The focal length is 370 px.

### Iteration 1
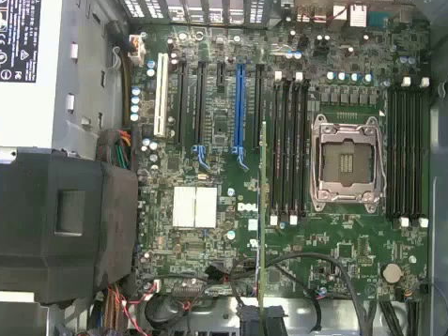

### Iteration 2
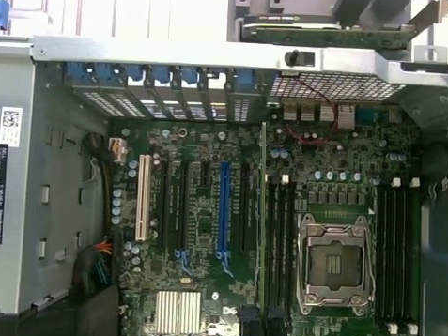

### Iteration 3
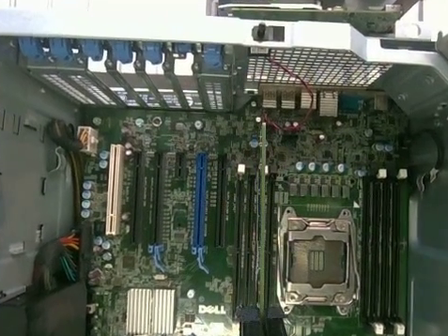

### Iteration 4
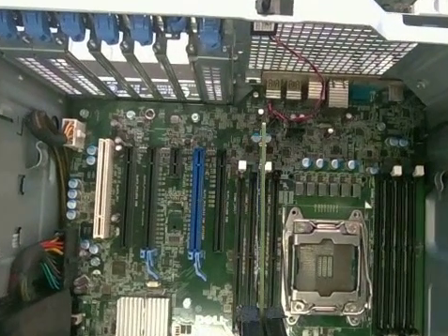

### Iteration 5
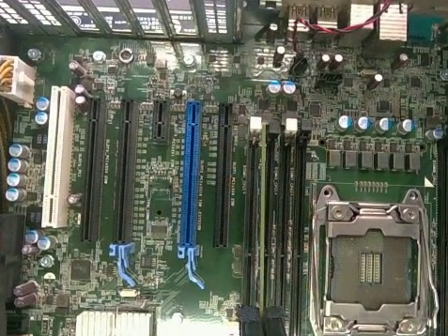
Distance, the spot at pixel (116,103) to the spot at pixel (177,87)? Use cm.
approx. 4.0cm
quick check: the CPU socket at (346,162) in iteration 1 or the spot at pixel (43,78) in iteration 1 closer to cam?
the spot at pixel (43,78) in iteration 1
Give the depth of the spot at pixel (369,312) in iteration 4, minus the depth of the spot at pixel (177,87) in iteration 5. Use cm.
7.0cm
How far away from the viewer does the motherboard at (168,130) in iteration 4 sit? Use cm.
approx. 33.8cm
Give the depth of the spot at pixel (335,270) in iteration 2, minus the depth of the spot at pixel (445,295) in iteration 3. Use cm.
8.1cm
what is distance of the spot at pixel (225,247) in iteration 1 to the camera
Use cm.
approx. 38.1cm
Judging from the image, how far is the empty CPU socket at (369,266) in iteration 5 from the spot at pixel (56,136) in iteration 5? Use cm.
approx. 21.2cm
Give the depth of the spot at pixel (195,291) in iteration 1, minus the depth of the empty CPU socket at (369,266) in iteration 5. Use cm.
14.7cm
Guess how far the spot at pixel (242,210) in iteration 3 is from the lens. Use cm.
approx. 35.9cm
